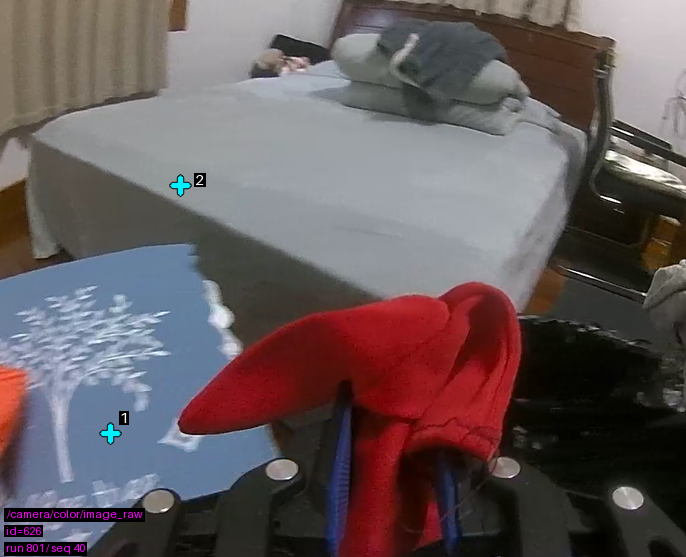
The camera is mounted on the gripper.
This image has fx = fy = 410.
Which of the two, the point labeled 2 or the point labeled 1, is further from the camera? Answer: the point labeled 2
